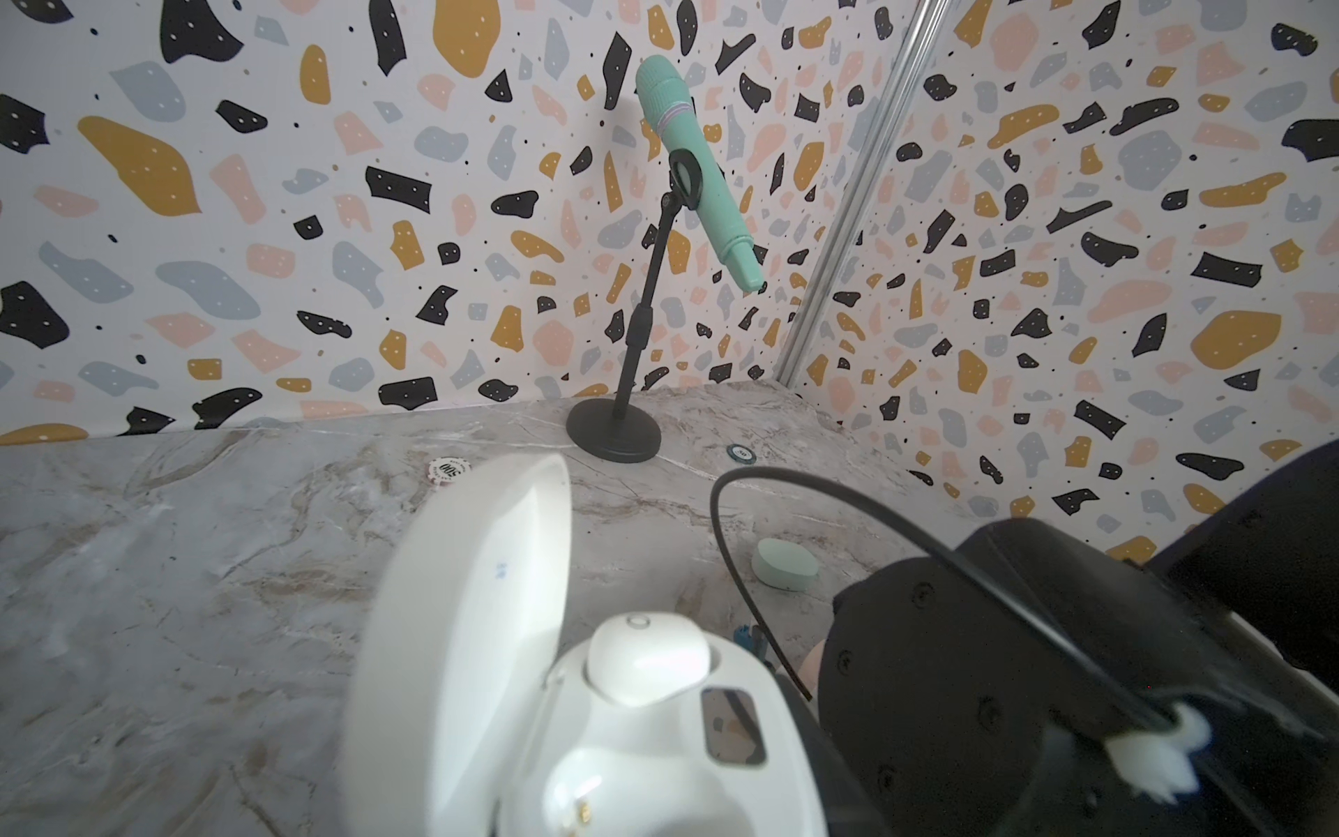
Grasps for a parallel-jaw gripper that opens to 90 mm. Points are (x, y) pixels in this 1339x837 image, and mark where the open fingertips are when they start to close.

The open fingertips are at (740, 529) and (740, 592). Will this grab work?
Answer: No

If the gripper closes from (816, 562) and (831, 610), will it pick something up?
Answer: No

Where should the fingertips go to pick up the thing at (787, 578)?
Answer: [[752, 538], [773, 603]]

